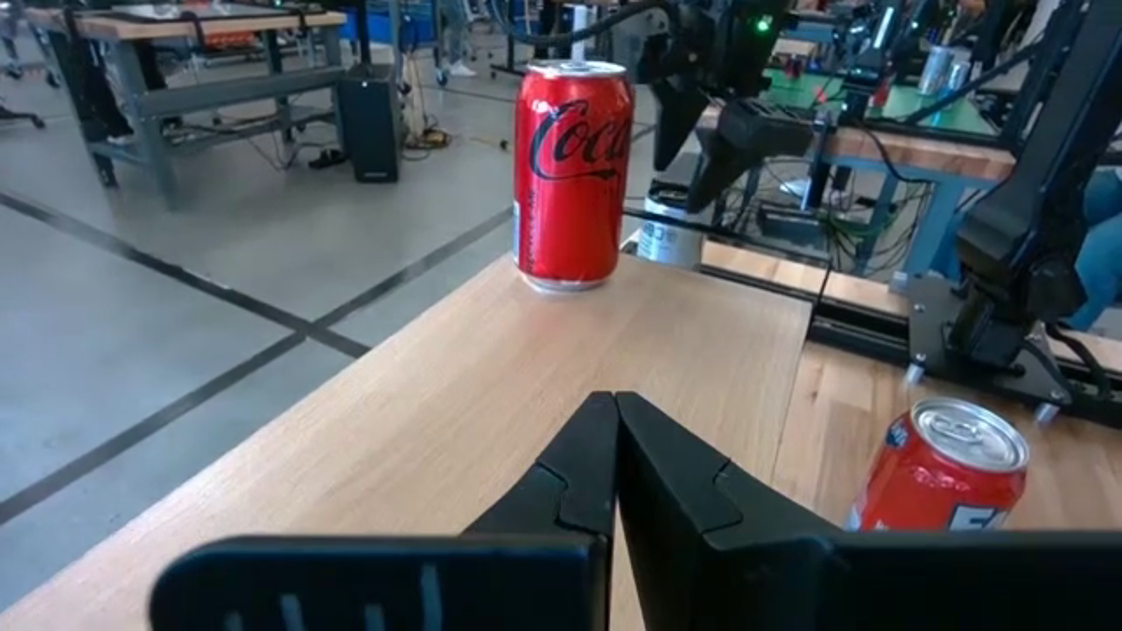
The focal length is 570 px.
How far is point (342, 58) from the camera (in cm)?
382.9
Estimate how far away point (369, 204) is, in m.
3.047
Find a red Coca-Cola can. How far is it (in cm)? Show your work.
Position in the image: (574, 107)
Edges: (566, 290), (577, 62)
Apparent size = √((577 − 566)² + (290 − 62)²) = 228 px
Real size ≈ 11.1 cm
Depth = focal length × real size / apparent size = 570 × 11.1 / 228 = 27.8 cm
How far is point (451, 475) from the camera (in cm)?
22.2
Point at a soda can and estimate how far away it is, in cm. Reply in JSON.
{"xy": [937, 69], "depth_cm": 180.9}
